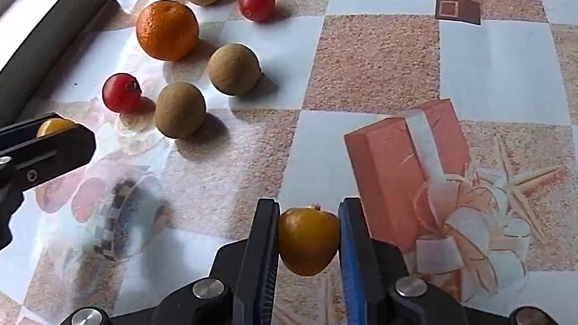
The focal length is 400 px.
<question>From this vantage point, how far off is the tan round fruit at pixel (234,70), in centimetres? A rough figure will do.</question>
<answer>19 cm</answer>
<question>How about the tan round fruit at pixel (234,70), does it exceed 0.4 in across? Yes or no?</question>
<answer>Yes</answer>
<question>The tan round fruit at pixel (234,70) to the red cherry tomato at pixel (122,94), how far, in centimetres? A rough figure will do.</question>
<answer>7 cm</answer>
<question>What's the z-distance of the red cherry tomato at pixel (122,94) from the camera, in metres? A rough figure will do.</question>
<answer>0.21 m</answer>
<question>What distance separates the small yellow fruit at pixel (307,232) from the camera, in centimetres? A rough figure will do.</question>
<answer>11 cm</answer>
